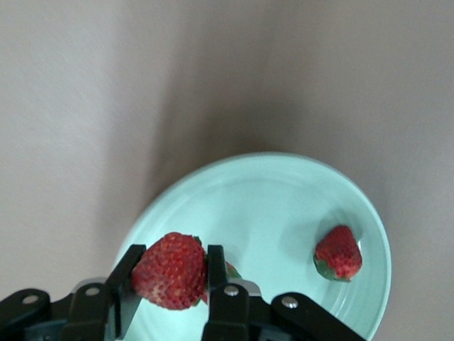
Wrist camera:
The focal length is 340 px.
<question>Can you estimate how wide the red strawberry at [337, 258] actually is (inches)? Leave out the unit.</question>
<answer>1.3</answer>
